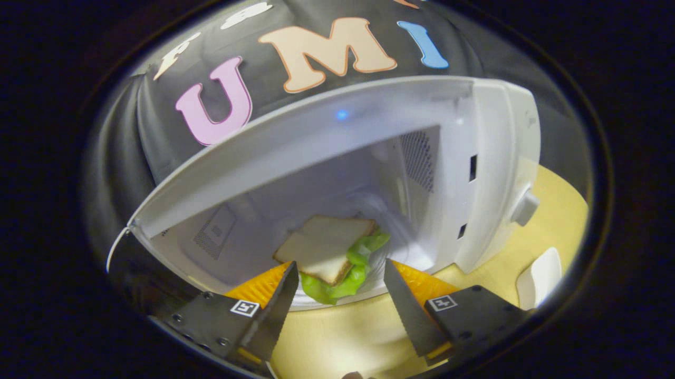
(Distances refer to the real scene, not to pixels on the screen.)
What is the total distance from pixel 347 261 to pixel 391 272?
73 millimetres

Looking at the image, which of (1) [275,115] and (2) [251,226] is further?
(2) [251,226]

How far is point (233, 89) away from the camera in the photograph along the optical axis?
0.332 m

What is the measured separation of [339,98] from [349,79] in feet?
1.483

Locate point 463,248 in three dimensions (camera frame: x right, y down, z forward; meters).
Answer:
(0.149, 0.073, 0.149)

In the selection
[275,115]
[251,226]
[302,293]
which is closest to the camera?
[275,115]

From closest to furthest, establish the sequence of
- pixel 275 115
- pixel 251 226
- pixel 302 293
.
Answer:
pixel 275 115, pixel 302 293, pixel 251 226

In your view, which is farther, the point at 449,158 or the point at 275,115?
the point at 449,158

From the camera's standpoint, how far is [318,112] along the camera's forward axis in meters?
0.067

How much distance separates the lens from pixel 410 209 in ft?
0.654

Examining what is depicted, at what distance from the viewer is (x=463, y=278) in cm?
16.2

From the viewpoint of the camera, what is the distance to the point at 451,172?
100 millimetres

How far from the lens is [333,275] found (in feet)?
0.560

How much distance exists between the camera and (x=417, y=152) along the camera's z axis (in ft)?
0.438

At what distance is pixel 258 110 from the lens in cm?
38.8

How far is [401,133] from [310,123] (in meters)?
0.046

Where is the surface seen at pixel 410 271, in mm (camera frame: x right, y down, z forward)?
(55, 67, 106)

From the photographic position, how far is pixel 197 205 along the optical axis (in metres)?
0.080

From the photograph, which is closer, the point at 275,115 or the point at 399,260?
the point at 275,115

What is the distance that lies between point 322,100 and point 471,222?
169mm

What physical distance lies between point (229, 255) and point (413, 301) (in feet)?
0.915

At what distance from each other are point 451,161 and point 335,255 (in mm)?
170

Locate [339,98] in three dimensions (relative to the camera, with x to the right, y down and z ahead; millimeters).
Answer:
(1, -49, 65)
